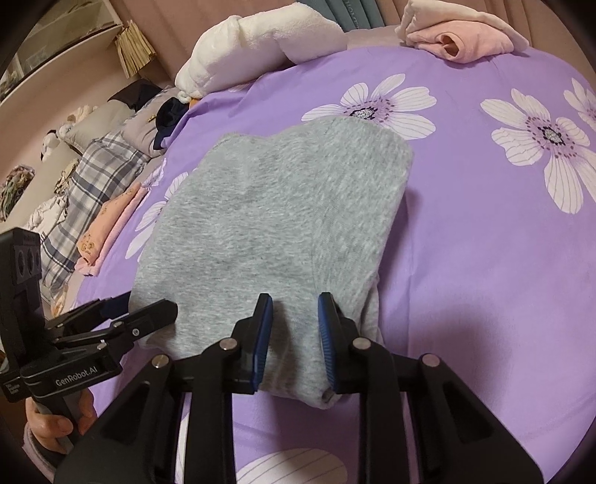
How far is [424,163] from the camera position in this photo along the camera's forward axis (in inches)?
7.10

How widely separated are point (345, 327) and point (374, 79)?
1.425 ft

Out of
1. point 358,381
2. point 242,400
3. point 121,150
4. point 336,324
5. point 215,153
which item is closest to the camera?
point 358,381

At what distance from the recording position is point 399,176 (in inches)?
4.56

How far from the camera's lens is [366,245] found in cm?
10.8

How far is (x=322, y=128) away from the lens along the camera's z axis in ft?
0.487

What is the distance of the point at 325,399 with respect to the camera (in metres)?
0.090

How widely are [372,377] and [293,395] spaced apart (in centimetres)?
5.8

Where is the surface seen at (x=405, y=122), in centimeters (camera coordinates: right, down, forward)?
(13.5, -15.3, 23.7)

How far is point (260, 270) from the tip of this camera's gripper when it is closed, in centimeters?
3.3

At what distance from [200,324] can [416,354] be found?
0.135m

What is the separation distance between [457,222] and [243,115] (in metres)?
0.505

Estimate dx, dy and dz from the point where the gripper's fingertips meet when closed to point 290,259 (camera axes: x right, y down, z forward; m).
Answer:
(-0.006, -0.027, 0.001)

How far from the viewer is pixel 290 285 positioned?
4.94 inches

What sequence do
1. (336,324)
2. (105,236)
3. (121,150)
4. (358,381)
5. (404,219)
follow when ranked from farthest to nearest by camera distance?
1. (121,150)
2. (105,236)
3. (404,219)
4. (336,324)
5. (358,381)

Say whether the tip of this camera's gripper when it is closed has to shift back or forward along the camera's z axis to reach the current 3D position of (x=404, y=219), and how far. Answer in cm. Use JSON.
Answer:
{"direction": "forward", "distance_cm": 2.5}

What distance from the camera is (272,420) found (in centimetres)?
10.5

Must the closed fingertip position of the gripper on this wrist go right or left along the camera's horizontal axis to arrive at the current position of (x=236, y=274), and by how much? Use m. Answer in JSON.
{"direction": "left", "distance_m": 0.041}

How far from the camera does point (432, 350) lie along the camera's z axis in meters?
0.097

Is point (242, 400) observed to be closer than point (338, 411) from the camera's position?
No

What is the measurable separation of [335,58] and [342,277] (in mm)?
494

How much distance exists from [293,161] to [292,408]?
0.520 ft

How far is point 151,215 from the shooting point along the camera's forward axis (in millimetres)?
385

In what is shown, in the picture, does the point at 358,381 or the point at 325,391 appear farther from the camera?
the point at 325,391

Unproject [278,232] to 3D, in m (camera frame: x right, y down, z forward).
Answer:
(-0.013, -0.006, 0.140)

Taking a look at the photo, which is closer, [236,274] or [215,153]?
[236,274]

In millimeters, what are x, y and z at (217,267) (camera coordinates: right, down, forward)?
(-55, 17, 148)
